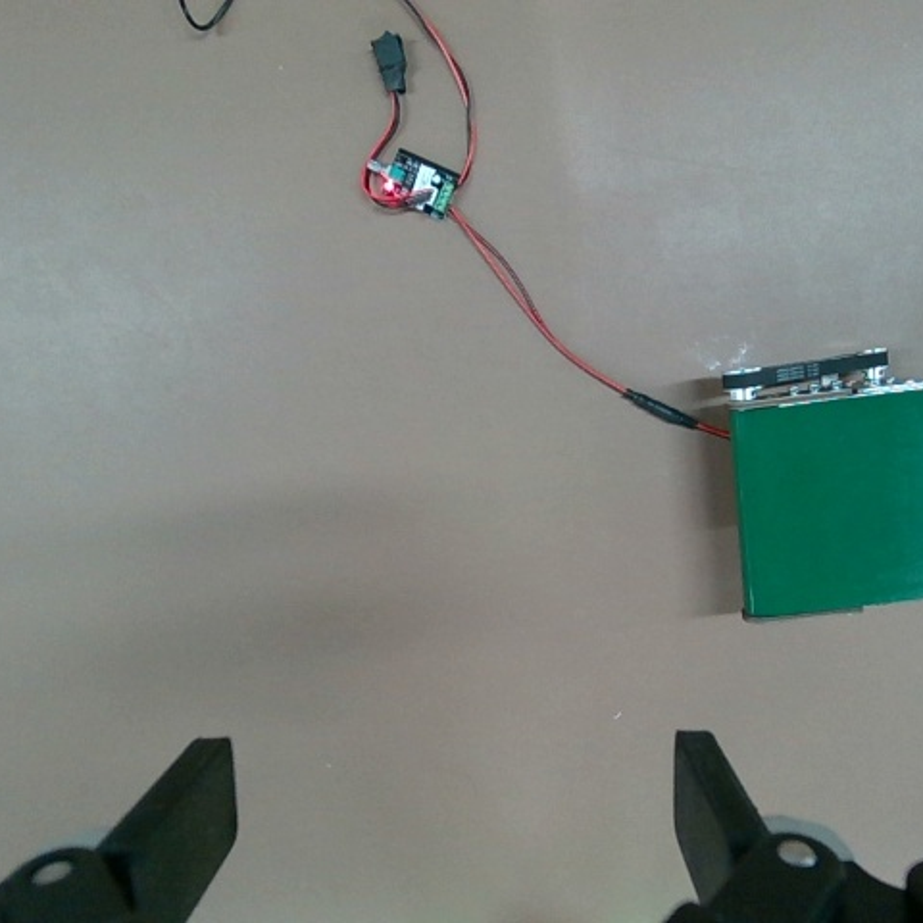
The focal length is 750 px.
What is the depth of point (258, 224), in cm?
56.1
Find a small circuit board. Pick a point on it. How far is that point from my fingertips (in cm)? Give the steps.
Where the fingertips would meet: at (459, 751), depth ≈ 16.4 cm
Small circuit board: at (416, 177), depth ≈ 54.0 cm
Forward = object depth - fingertip depth = 54.0 - 16.4 = 37.6 cm
Right of the fingertips ≈ -5.5 cm
Down from the fingertips ≈ -27.4 cm
Straight-line distance = √(forward² + right² + down²) = √(37.6² + (-5.5)² + (-27.4)²) = 46.8 cm
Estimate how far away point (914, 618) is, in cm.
59.6
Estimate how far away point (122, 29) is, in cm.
54.0
